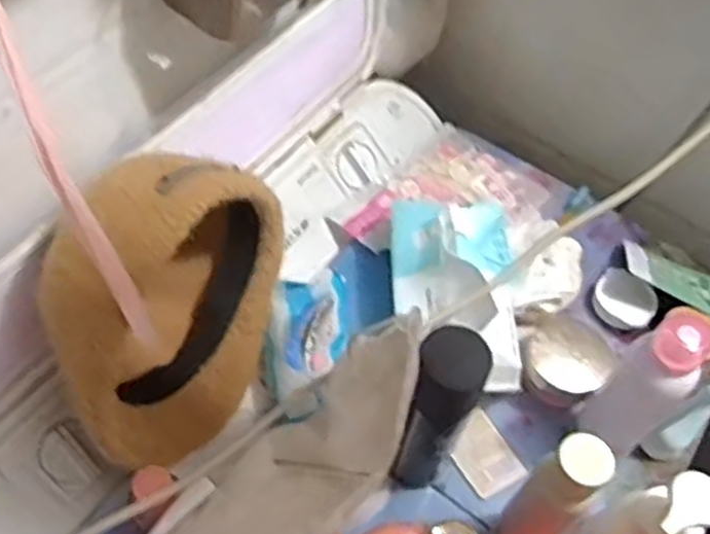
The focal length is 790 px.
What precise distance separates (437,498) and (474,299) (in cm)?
17.3

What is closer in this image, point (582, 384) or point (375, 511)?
point (375, 511)

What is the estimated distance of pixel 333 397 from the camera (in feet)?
1.792

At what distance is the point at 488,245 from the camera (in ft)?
2.539

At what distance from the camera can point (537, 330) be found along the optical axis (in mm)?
759

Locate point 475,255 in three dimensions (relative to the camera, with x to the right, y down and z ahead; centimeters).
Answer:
(10.9, -1.0, 73.4)

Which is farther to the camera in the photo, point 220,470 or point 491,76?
point 491,76

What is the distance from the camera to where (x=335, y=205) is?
33.28 inches

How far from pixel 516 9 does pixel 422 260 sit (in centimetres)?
33.6

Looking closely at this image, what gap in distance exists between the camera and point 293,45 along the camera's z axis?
0.762 metres

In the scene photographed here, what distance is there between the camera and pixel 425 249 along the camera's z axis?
2.356 feet

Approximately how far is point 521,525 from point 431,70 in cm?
57.0

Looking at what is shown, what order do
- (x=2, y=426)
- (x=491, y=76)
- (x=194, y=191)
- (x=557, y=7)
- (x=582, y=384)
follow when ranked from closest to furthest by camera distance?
(x=194, y=191) → (x=2, y=426) → (x=582, y=384) → (x=557, y=7) → (x=491, y=76)

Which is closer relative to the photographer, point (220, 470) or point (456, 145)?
point (220, 470)

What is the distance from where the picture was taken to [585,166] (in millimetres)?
969

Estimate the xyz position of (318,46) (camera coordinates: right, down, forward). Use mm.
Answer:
(-38, -218, 799)

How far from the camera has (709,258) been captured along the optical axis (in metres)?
0.926

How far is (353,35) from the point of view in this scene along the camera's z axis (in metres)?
0.850

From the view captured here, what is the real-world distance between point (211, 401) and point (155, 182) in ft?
0.725

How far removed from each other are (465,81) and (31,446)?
2.097 feet

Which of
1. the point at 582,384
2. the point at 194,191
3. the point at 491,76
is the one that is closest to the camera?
the point at 194,191

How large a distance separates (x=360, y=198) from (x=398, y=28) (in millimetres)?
190

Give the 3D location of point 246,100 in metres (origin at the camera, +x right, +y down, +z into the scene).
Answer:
(-0.103, -0.156, 0.748)
